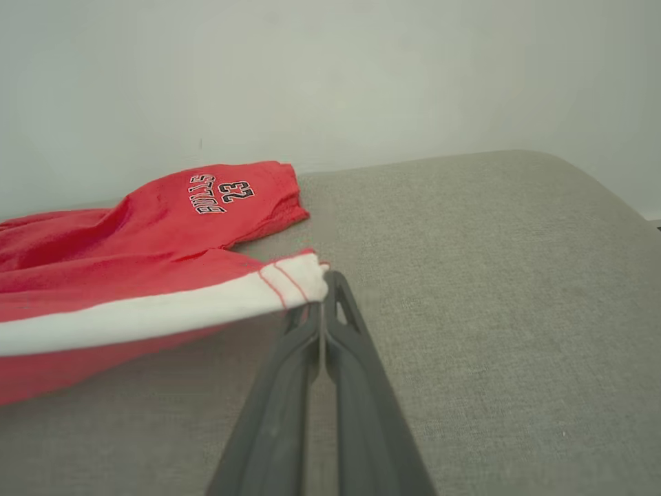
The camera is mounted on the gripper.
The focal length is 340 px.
Of the pale wall at (335, 69) and the spot at pixel (391, 269), which lies nearer to the camera?
spot at pixel (391, 269)

How far into the scene is the spot at pixel (369, 236), counting from the camera, in centimeters? Round it.
30

How far does the camera sit from the spot at pixel (558, 390), in centimeters? Round it.
19

